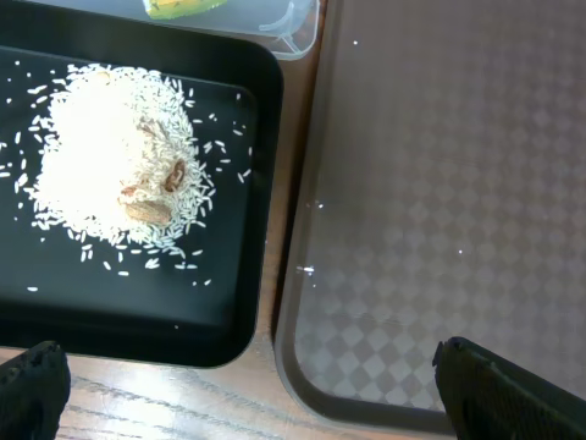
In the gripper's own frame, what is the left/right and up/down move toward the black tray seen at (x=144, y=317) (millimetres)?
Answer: left: 64; down: 88
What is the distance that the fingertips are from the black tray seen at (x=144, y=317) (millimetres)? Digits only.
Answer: 163
